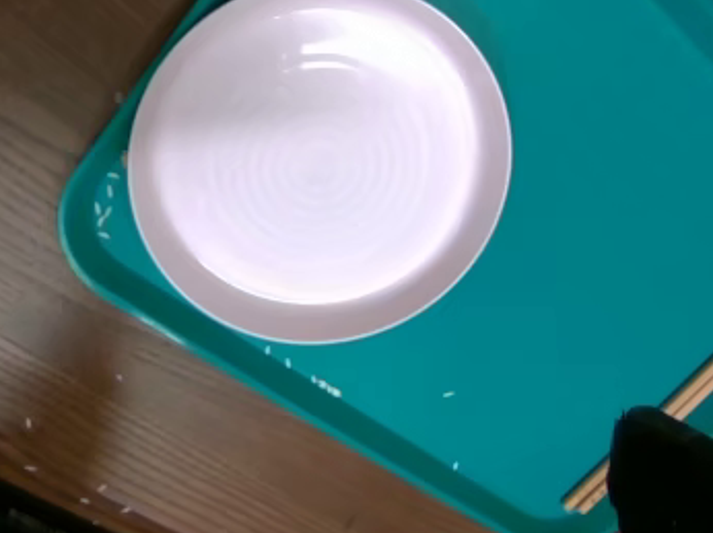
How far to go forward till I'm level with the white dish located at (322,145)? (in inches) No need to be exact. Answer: 10
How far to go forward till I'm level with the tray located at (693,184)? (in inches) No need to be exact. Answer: 11
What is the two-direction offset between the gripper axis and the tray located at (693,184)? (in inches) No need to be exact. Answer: 9 right / 3 down
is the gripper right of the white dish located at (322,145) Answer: No.
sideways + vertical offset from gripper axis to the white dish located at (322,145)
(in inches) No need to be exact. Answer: 1 right / 2 down
